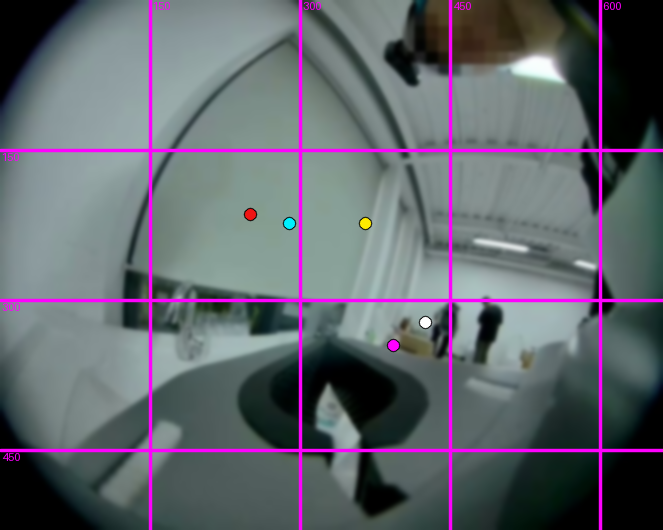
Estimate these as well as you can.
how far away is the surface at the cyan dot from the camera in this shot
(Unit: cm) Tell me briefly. Roughly 80 cm from the viewpoint.
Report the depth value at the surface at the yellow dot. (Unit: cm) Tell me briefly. About 143 cm.
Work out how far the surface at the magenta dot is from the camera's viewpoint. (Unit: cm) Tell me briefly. 189 cm from the camera.
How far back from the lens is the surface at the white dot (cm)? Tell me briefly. I'd say 340 cm.
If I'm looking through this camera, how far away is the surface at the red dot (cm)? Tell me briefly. Its depth is about 64 cm.
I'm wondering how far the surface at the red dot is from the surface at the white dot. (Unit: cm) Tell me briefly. 430 cm or so.
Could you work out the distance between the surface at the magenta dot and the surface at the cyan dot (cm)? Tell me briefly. Around 205 cm.
